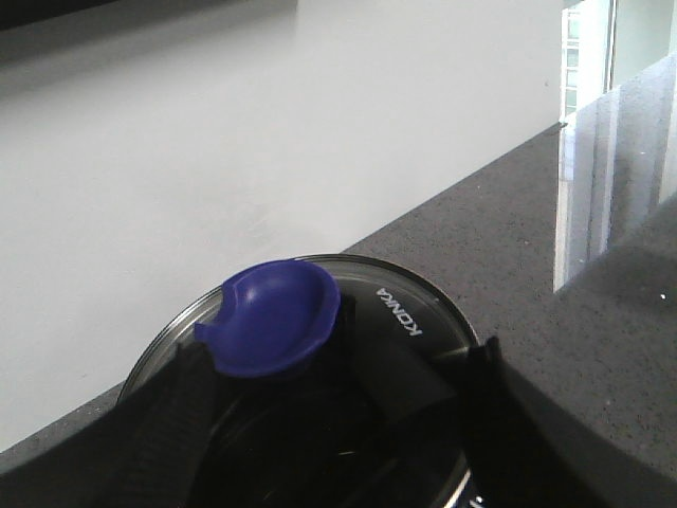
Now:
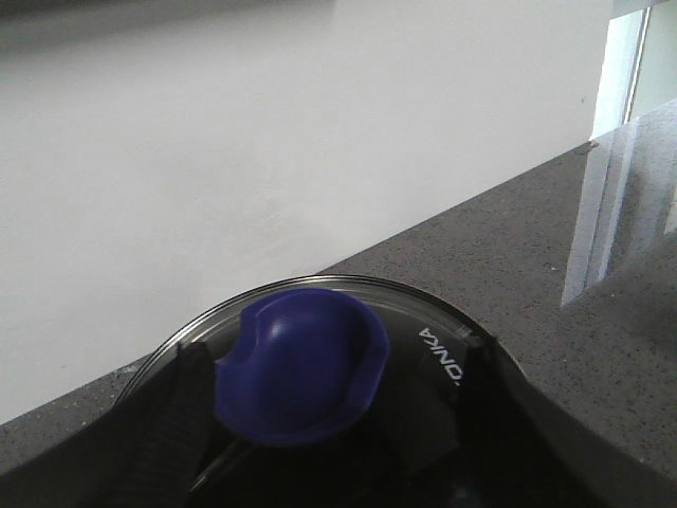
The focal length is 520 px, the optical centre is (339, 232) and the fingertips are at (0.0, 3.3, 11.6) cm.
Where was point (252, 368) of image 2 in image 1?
[234, 326]
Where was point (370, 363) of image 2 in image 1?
[326, 308]
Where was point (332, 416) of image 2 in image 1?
[295, 347]
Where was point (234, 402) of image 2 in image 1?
[223, 354]
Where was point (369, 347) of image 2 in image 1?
[325, 298]
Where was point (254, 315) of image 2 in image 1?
[232, 286]
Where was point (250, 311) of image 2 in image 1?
[229, 283]
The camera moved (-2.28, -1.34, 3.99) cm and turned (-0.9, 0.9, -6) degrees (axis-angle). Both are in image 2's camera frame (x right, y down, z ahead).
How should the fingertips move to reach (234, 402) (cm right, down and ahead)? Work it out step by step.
Match in image 1: (223, 354)
Lens distortion: small
Without the rotation = (223, 354) rotated by (0.9, -0.9, 6) degrees = (203, 333)
Shift in y = 333 − 402 = -69 px
Pixels from centre = 333 − 232 = 101 px
Depth = (focal length × move down − pixels from centre × move ahead) ÷ shift = (520 × (-1.34) − 101 × 3.99) ÷ (-69) = (-696.8 − 402.99) ÷ (-69) = -1099.79 ÷ (-69) = 15.9 cm
Right of the camera = (x − centre x) × depth ÷ focal length = (234 − 339) × 15.9 ÷ 520 = -3.2 cm
Down from the camera = (y − centre y) × depth ÷ focal length = (402 − 232) × 15.9 ÷ 520 = 5.2 cm
From the fingertips = (right, down, depth) − fingertips = (-3.2, 5.2, 15.9) − (0.0, 3.3, 11.6) = (-3.2, 1.9, 4.3) cm
Between the fingers? no
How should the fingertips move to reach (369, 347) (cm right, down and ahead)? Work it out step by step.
Match in image 1: (325, 298)
Lens distortion: small
Without the rotation = (325, 298) rotated by (0.9, -0.9, 6) degrees = (310, 288)
Shift in x = 310 − 369 = -59 px
Pixels from centre = 310 − 339 = -29 px
Depth = (focal length × move right − pixels from centre × move ahead) ÷ shift = (520 × (-2.28) − (-29) × 3.99) ÷ (-59) = (-1185.6 − (-115.71)) ÷ (-59) = -1069.89 ÷ (-59) = 18.1 cm
Right of the camera = (x − centre x) × depth ÷ focal length = (369 − 339) × 18.1 ÷ 520 = 1.0 cm
Down from the camera = (y − centre y) × depth ÷ focal length = (347 − 232) × 18.1 ÷ 520 = 4.0 cm
From the fingertips = (right, down, depth) − fingertips = (1.0, 4.0, 18.1) − (0.0, 3.3, 11.6) = (1.0, 0.7, 6.5) cm
Between the fingers? no
